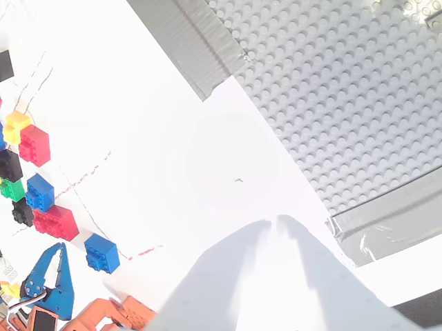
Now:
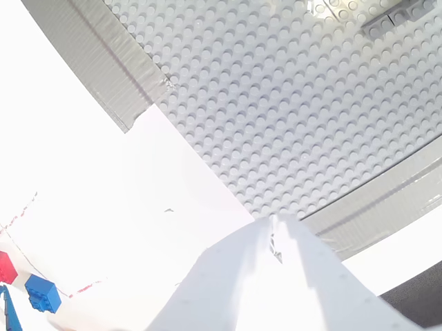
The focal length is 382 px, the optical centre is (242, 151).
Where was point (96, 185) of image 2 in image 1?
[170, 149]
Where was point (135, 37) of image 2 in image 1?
[215, 12]
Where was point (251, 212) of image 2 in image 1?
[316, 190]
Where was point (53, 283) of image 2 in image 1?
[114, 244]
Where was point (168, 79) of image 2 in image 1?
[246, 54]
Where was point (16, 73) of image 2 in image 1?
[99, 38]
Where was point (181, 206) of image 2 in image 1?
[251, 177]
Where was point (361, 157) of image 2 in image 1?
[423, 148]
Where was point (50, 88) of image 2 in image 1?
[132, 54]
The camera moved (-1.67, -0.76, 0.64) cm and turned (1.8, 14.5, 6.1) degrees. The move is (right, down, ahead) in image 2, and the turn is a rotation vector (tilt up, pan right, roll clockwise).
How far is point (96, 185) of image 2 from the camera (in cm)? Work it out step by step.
Same point in image 1: (170, 149)
Lens distortion: too large to triangulate
Depth by eye ~ 25.0 cm
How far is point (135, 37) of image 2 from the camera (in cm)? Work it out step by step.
Same point in image 1: (215, 12)
Lens distortion: too large to triangulate
Depth by eye ~ 20.0 cm
